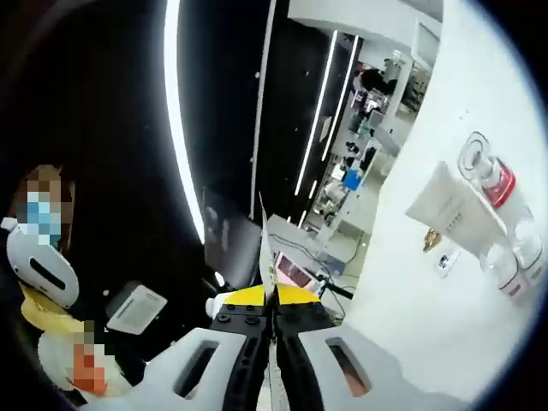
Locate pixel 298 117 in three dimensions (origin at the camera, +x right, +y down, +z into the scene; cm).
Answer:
(61.7, -202.2, 379.4)

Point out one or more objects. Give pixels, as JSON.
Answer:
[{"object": "white tube", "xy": [452, 210]}, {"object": "table", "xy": [428, 342]}, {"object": "thin pale packet", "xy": [264, 233]}, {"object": "red band", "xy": [503, 187]}]

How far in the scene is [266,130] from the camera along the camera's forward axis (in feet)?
10.61

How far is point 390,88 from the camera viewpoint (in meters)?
2.45

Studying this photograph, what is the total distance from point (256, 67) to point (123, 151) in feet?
7.15

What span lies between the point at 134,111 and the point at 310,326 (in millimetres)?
2135

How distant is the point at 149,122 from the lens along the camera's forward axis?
148.8 centimetres

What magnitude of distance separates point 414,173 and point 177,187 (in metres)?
2.48

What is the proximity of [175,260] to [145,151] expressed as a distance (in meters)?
1.89

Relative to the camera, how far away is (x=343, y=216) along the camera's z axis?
2.98m

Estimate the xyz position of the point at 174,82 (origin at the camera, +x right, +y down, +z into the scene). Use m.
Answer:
(-0.887, -1.122, 1.191)

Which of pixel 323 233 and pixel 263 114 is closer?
pixel 263 114

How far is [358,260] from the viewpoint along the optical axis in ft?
10.36

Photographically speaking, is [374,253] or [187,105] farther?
[187,105]

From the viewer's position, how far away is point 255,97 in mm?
2521

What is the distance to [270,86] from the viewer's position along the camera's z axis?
264.7 centimetres

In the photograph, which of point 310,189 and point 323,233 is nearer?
point 323,233

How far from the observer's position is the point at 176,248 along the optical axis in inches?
103.38
